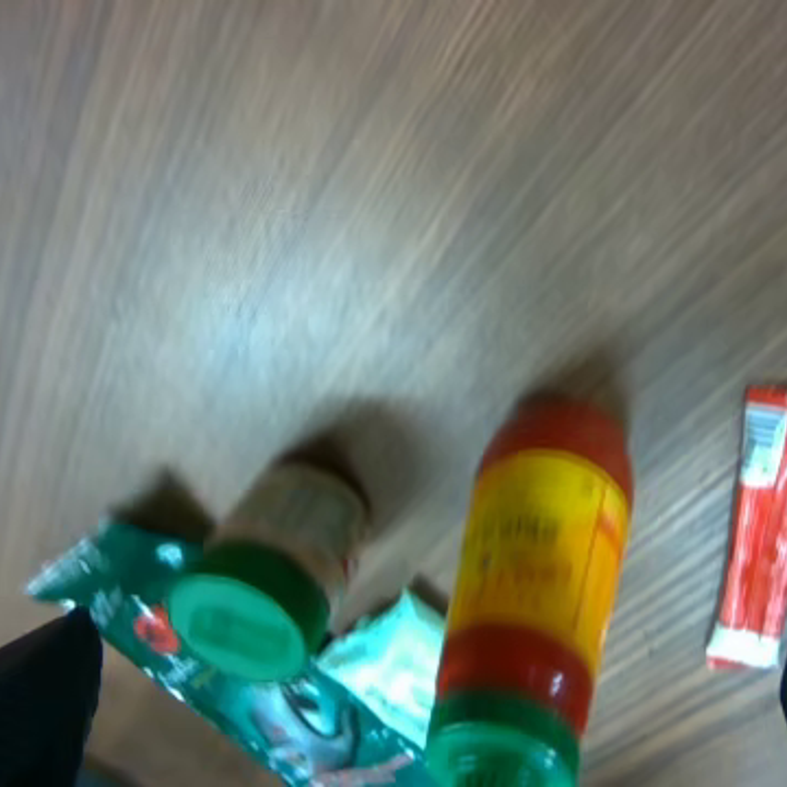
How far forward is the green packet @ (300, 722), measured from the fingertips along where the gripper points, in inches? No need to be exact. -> Estimated 10 inches.
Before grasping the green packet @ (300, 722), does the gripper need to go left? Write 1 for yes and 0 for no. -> 1
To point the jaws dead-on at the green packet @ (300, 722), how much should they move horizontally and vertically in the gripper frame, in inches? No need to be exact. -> You'd move 4 inches to the left and 12 inches down.
